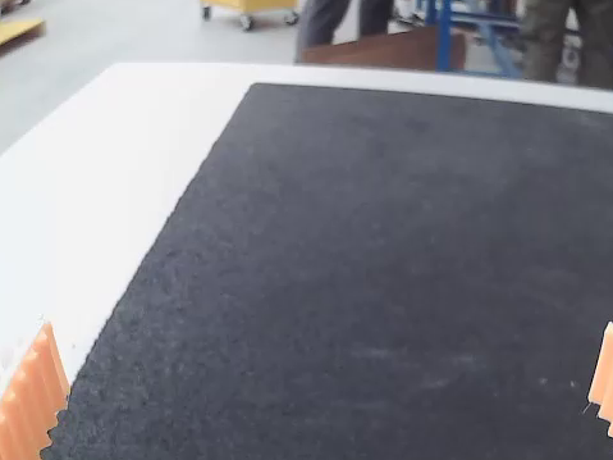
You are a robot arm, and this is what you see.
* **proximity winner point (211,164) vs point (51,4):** point (211,164)
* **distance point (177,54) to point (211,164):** 2.87 meters
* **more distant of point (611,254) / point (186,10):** point (186,10)
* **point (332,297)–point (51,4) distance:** 5.09 meters
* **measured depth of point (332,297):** 0.50 meters
